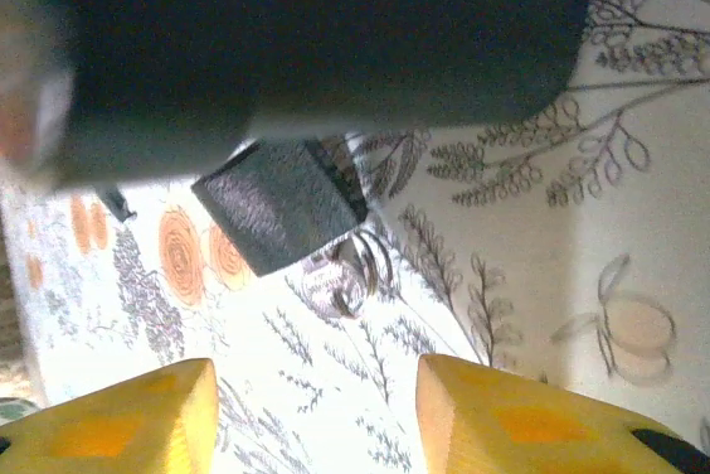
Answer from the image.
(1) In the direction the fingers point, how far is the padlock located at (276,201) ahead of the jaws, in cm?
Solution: I'd say 2.8 cm.
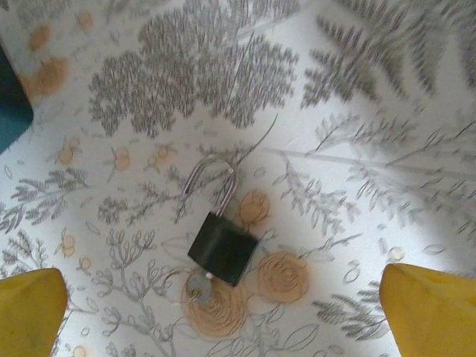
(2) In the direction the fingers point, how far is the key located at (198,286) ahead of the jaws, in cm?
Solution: I'd say 6.3 cm.
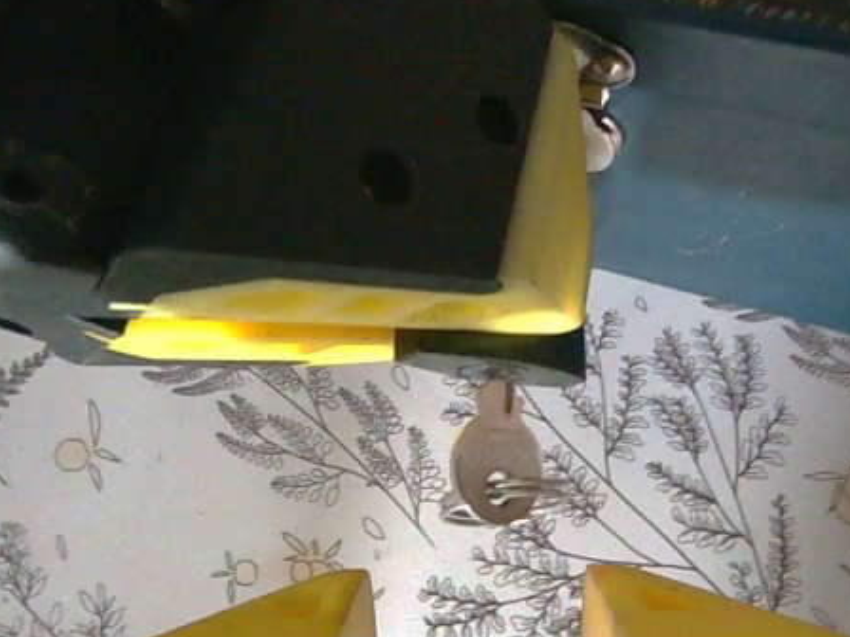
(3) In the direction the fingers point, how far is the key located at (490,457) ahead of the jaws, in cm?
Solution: I'd say 2.1 cm.
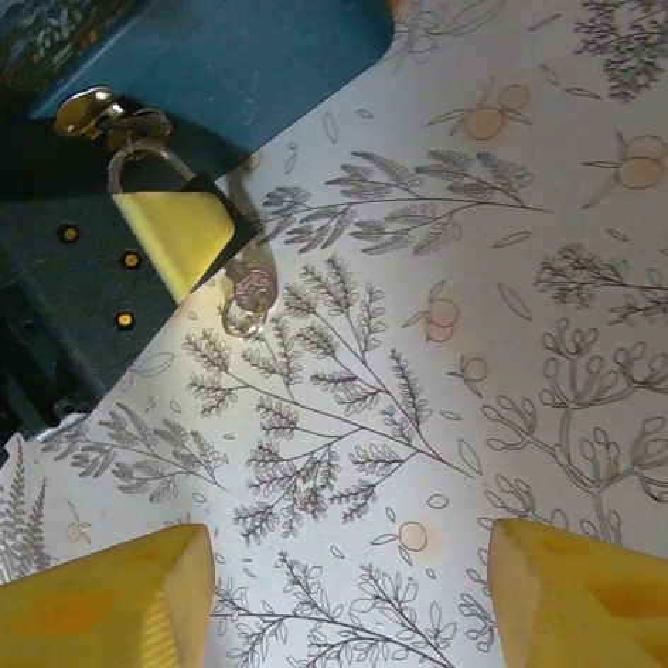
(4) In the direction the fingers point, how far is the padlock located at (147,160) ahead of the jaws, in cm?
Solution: I'd say 12.3 cm.
